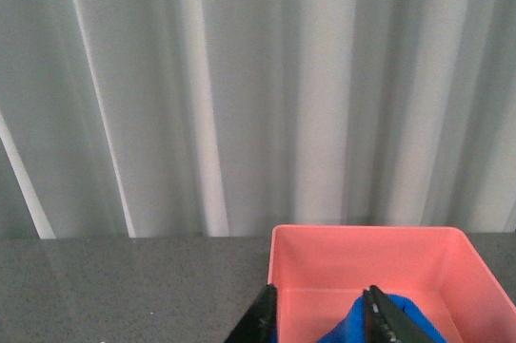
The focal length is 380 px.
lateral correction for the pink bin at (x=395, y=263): Right
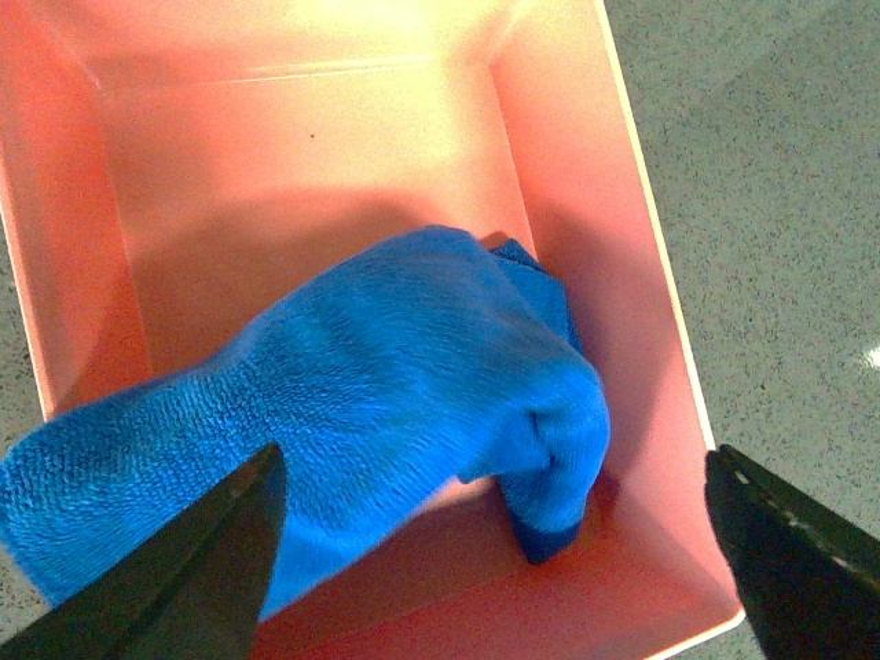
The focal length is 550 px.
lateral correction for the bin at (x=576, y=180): Right
